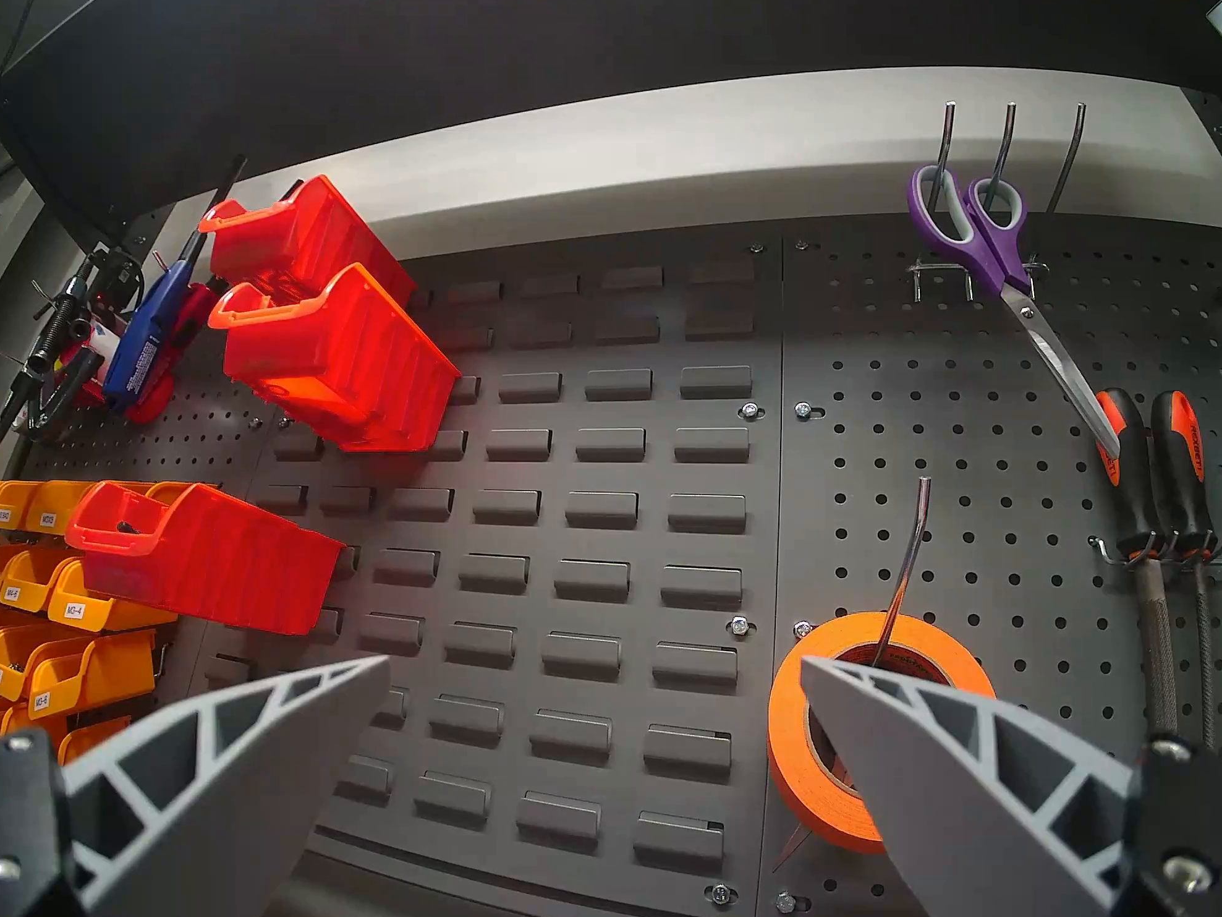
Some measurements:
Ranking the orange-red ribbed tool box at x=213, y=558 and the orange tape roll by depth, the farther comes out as the orange-red ribbed tool box.
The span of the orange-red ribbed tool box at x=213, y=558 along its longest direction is 0.18 meters.
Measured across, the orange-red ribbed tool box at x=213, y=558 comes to 0.08 meters.
